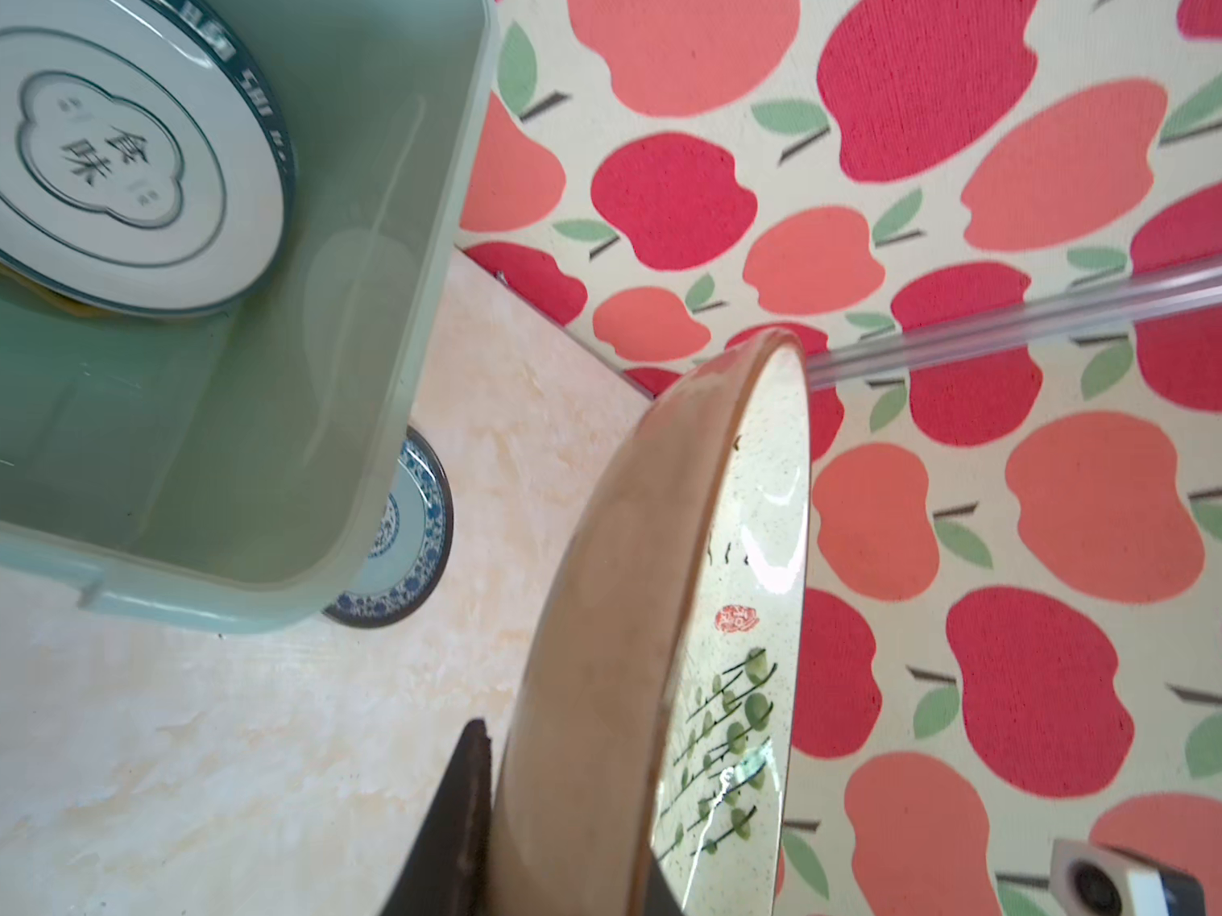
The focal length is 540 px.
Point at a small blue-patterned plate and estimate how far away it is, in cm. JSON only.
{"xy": [410, 549], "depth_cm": 44.8}
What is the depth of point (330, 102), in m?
0.379
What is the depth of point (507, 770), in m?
0.066
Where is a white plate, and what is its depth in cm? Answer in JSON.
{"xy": [72, 109], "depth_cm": 27.8}
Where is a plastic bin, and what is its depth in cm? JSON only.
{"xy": [163, 464], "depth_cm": 31.8}
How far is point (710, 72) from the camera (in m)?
0.411
